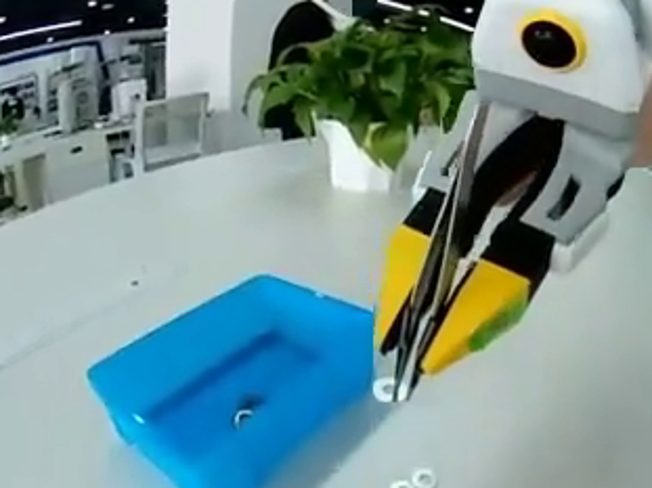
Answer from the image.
The camera depth at the surface at [409, 223] is 18 cm.
From the lens, the surface at [378, 193] is about 78 cm away.
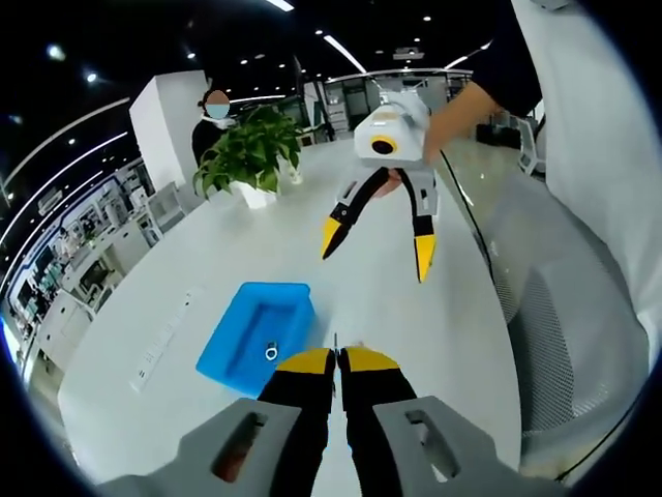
The camera depth at the surface at [251, 427] is 5 cm.
From the lens, the surface at [291, 328] is about 25 cm away.
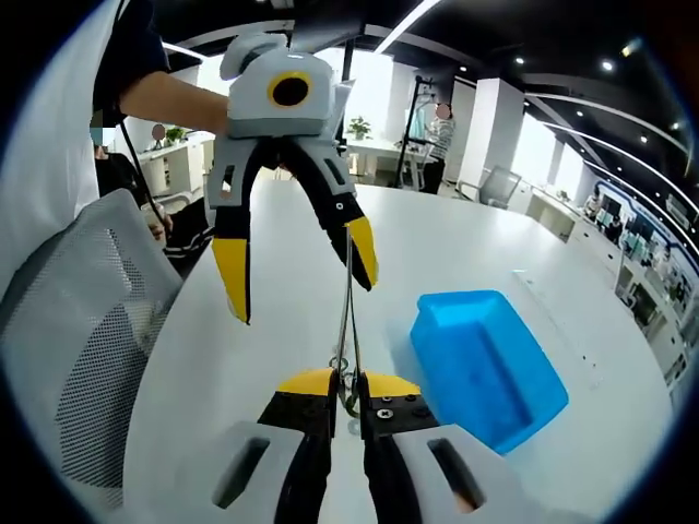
The camera depth at the surface at [359, 169] is 351 cm.
From the lens, the surface at [335, 192] is about 16 cm away.
